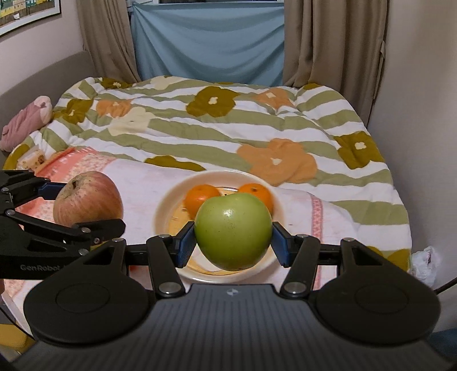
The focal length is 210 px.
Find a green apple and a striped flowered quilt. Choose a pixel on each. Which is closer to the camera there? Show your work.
Green apple: pixel (234, 226), depth ≈ 11.5 cm
Striped flowered quilt: pixel (305, 139), depth ≈ 76.5 cm
Depths: 11.5 < 76.5
Closer: green apple
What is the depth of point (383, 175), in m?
0.577
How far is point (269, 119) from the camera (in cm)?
83.7
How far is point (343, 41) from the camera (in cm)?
89.5
